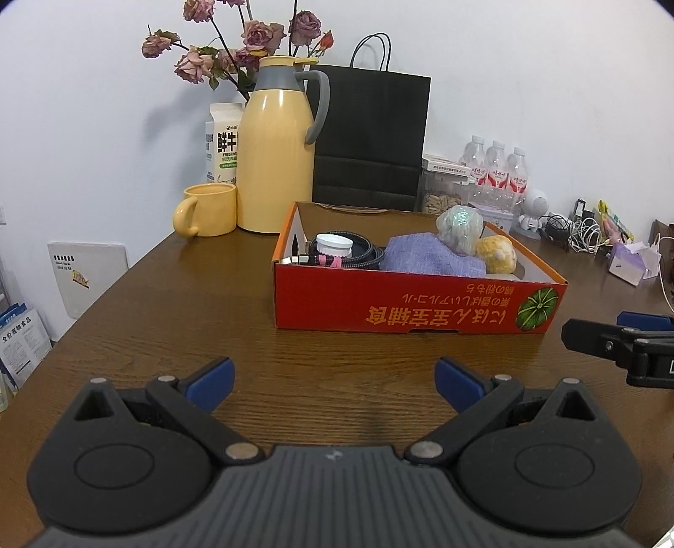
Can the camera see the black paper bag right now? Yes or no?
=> Yes
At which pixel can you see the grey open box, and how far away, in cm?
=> I'd need a view that shows the grey open box, and this one doesn't.
